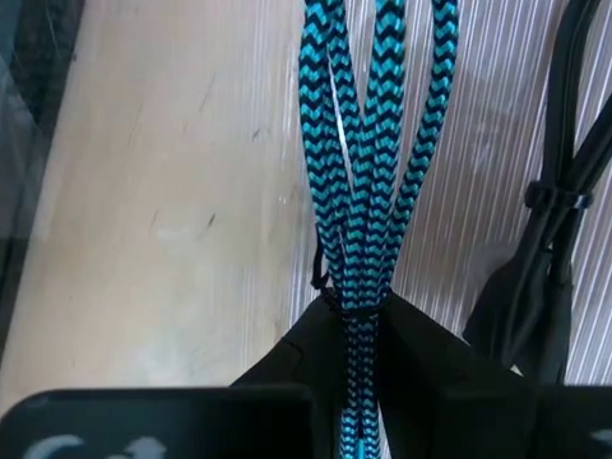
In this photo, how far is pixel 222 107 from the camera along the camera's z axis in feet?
0.38

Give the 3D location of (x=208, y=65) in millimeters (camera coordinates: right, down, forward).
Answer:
(-27, -45, 115)

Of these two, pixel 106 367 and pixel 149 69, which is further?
pixel 106 367

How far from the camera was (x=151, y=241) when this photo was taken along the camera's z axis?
132mm

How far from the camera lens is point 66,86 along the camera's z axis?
0.407 ft

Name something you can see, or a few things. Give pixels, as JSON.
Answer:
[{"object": "teal-and-black braided cable", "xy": [349, 152]}, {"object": "black bundled cable", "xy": [568, 191]}]

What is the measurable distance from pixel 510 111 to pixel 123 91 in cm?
10.7

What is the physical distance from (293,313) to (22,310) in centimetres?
10.1

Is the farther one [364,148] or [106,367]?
[106,367]

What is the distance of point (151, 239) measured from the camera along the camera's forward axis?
132 mm

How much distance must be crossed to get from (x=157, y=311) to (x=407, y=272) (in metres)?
0.08

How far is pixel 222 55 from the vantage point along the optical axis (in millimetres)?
113

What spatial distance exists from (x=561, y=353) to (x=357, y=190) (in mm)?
76

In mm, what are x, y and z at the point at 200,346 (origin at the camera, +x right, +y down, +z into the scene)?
(-35, 39, 140)

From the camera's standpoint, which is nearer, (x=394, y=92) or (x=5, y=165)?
(x=394, y=92)

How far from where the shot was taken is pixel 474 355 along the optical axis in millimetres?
67

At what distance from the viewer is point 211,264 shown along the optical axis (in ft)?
0.43

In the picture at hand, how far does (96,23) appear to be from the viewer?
117 millimetres
